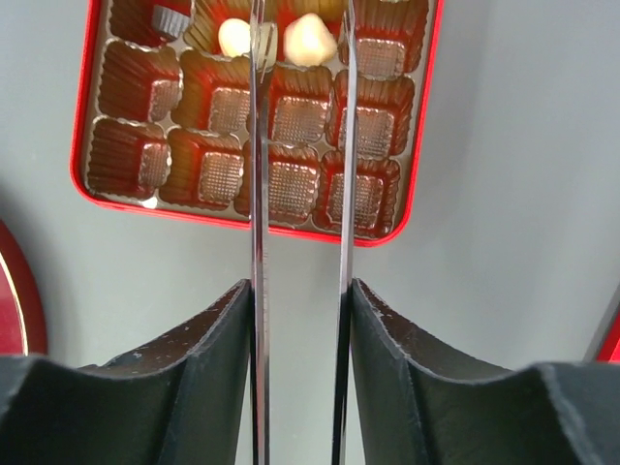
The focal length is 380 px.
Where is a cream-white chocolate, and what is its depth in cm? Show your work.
Position in the image: (311, 46)
Edge pixels: (286, 58), (328, 30)
Span in pixels = sqrt((328 - 286)^2 + (58 - 30)^2) = 50 px
Physical span: about 2.9 cm
Distance = focal length * physical span / span in pixels = 380 * 2.9 / 50 = 22.0 cm
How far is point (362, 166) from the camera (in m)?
0.233
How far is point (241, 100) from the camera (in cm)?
24.7
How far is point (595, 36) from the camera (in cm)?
22.9
